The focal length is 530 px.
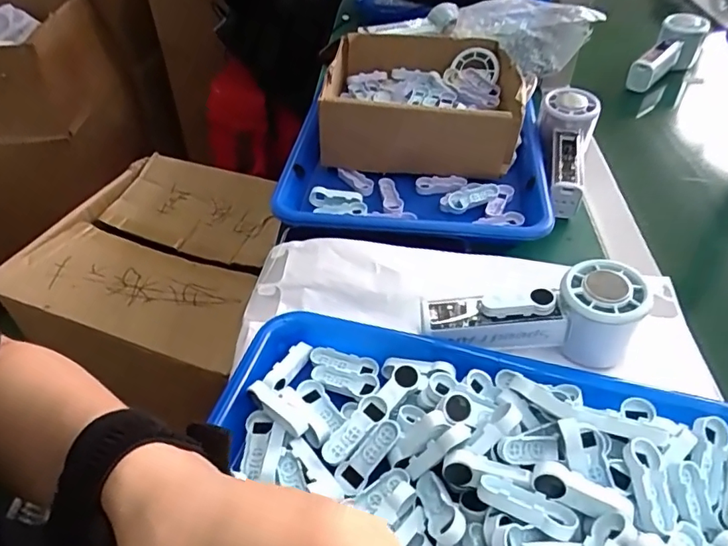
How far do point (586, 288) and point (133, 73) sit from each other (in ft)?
4.794

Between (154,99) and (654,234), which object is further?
(154,99)

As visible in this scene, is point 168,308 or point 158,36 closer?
point 168,308

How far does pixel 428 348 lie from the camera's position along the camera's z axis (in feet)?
1.207

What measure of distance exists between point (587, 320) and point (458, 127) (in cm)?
21.5

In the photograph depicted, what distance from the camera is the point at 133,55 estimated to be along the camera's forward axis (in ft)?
4.713

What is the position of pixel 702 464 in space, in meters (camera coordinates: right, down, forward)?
(0.191, 0.108, 0.299)

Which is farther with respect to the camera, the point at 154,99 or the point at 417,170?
the point at 154,99

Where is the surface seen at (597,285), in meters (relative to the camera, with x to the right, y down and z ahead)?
(0.158, 0.008, 0.359)

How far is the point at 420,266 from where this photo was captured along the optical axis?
1.436ft

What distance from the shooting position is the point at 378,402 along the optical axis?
33.5 centimetres

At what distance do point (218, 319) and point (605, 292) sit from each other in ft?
1.656

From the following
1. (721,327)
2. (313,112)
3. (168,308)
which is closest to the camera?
(313,112)

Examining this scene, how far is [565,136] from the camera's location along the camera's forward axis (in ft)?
1.787

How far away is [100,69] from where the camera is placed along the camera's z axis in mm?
1445

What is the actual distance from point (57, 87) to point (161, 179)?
76.5cm

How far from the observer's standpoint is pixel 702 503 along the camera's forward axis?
0.288m

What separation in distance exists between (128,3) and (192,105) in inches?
11.42

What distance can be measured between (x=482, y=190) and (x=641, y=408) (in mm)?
245

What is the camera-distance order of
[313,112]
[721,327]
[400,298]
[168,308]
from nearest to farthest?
[400,298] → [313,112] → [168,308] → [721,327]

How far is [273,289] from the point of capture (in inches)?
17.11

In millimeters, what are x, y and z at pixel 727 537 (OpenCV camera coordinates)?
(187, 136, 272)

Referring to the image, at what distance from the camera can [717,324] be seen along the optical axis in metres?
0.907
